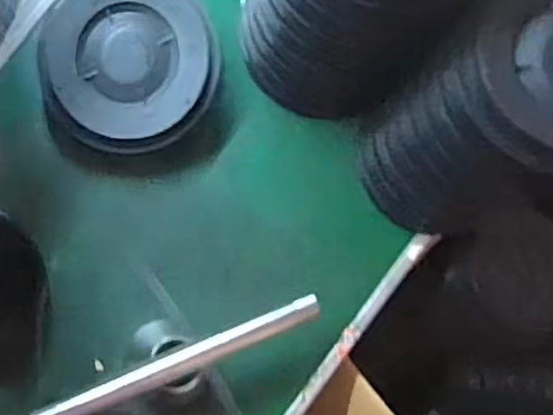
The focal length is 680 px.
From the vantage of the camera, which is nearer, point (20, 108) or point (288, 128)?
point (20, 108)

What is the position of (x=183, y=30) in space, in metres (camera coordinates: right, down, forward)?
(-0.065, -0.118, 0.484)

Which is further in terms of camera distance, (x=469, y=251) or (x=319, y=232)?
(x=469, y=251)

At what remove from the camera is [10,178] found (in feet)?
1.54

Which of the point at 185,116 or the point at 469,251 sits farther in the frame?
the point at 469,251

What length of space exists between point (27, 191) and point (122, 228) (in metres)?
0.07

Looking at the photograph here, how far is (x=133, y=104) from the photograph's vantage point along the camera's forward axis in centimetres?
47.8

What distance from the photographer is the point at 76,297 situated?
47.7 cm

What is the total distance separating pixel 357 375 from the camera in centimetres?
56.4

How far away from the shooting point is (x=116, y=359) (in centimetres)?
47.7

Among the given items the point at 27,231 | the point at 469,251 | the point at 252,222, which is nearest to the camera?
the point at 27,231

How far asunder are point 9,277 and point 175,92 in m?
0.17

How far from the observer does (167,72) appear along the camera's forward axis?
0.48m

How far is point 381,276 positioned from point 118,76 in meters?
0.25

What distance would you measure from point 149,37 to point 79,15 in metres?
0.05

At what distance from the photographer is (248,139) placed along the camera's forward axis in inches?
20.84

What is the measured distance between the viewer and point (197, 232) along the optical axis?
51.4 centimetres

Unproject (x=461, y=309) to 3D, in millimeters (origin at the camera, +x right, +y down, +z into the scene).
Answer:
(156, 91, 632)

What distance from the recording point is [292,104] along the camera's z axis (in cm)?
53.2

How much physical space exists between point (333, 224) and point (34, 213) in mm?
224

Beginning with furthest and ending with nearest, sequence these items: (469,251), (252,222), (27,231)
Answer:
(469,251) > (252,222) > (27,231)

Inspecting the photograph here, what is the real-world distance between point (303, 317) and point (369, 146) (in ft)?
0.47

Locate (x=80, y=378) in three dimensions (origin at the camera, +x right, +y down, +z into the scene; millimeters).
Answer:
(-139, 121, 464)
